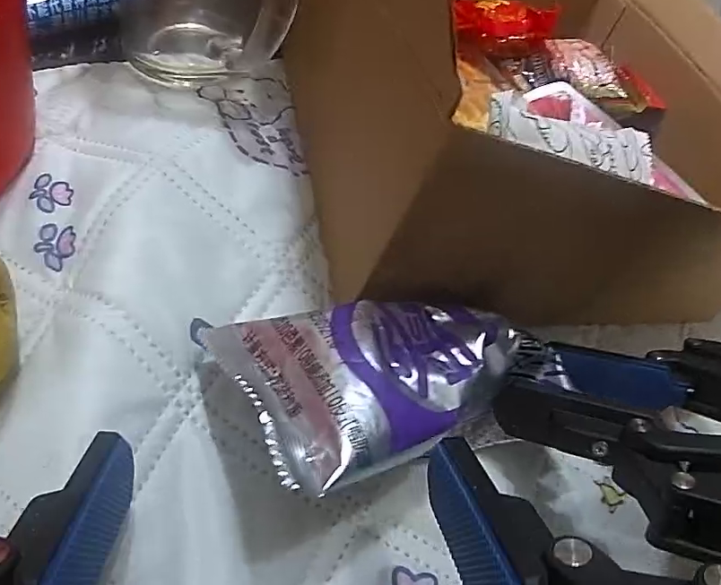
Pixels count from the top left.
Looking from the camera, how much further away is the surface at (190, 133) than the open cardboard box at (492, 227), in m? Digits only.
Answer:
0.054
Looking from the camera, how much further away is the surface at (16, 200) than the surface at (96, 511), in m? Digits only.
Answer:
0.085
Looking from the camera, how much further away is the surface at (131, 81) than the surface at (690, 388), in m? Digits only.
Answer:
0.052
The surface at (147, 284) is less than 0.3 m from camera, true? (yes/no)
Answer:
yes
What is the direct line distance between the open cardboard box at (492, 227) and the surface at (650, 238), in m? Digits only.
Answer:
0.063
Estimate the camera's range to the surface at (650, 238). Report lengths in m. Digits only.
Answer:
0.168
